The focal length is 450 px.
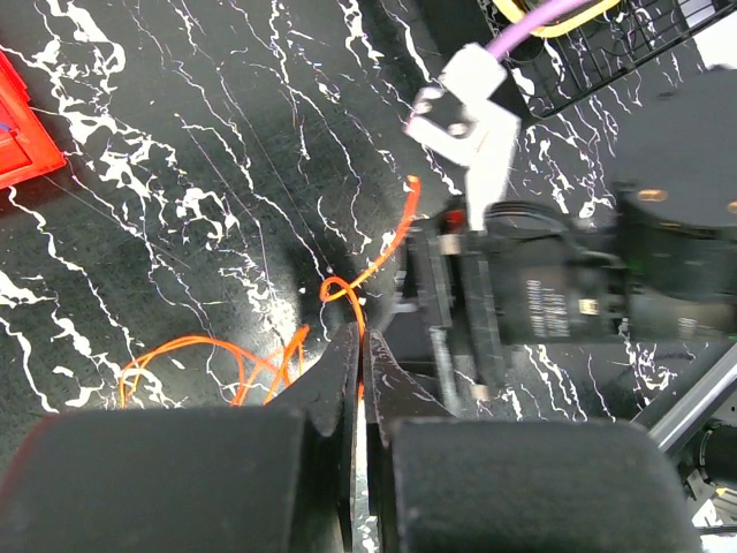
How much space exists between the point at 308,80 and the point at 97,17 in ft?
0.488

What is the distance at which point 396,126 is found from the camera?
0.379 meters

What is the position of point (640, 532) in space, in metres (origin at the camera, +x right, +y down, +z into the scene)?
(0.018, 0.017, 0.029)

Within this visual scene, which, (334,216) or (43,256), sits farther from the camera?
(334,216)

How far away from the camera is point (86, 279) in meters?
0.297

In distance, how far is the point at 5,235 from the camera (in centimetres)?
28.2

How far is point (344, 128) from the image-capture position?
36.4cm

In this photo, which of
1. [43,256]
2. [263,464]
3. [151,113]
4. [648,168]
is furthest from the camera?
[151,113]

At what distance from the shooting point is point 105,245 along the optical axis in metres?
0.301

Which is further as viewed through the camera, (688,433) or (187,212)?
(688,433)

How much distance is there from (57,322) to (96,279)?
3.6 centimetres

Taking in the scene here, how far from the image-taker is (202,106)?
327 mm

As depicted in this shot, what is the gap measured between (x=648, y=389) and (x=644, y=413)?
0.96 inches

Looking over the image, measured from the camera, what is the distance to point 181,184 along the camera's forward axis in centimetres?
31.9

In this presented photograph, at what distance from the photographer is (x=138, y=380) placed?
0.304m

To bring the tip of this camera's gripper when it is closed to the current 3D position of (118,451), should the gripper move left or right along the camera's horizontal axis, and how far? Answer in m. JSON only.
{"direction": "left", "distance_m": 0.017}

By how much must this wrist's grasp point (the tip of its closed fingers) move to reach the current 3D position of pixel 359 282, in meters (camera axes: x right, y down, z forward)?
(-0.006, -0.018, 0.212)

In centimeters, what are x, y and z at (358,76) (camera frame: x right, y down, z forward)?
(-0.9, -16.9, 37.0)

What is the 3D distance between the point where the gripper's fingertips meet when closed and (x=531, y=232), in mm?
109

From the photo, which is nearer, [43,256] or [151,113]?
[43,256]

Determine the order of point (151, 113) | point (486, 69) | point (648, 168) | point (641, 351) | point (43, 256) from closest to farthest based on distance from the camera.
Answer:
point (648, 168) < point (486, 69) < point (43, 256) < point (151, 113) < point (641, 351)

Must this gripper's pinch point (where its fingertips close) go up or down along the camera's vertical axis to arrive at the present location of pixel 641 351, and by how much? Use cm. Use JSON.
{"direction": "down", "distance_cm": 5.5}

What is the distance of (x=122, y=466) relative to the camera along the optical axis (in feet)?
0.104

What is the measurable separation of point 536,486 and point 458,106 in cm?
19.6

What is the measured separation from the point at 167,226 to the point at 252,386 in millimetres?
130

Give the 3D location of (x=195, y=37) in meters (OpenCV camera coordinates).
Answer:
(-0.129, -0.179, 0.327)
